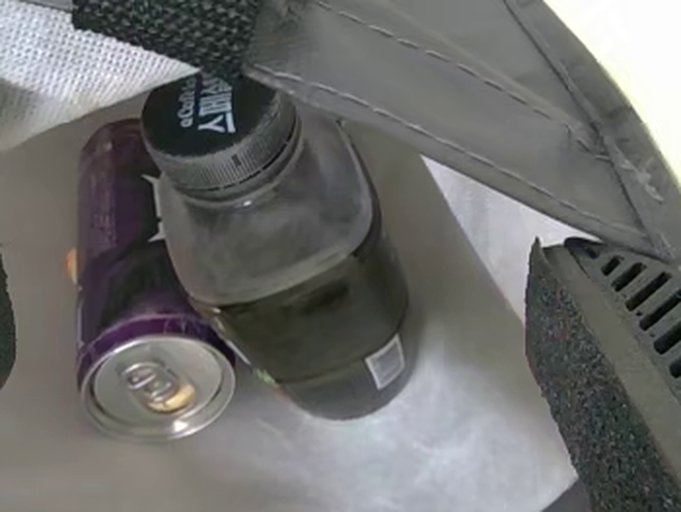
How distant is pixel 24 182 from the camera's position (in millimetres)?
381

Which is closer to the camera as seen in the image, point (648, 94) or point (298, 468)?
point (298, 468)

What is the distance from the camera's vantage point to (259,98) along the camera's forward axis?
19.8 cm

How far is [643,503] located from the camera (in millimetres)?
77

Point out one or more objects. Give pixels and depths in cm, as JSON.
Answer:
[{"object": "purple metal can", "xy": [127, 246], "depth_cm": 29.3}, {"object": "black cap", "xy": [216, 121], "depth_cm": 19.8}]

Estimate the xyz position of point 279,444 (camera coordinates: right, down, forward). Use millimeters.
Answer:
(-25, 76, 313)

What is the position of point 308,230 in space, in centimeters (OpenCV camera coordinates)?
(-0.9, -0.7, 22.2)

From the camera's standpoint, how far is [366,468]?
30.5 centimetres

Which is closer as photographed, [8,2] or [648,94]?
[8,2]

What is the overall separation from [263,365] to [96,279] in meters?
0.08

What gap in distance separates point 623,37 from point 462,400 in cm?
20.7

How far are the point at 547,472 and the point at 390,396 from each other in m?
0.07

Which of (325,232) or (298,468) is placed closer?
(325,232)

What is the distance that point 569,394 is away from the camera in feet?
0.33

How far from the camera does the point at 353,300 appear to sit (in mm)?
245

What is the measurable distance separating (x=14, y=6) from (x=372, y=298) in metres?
0.15

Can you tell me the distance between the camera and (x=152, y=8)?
10.4 cm

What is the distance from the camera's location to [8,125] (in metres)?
0.15
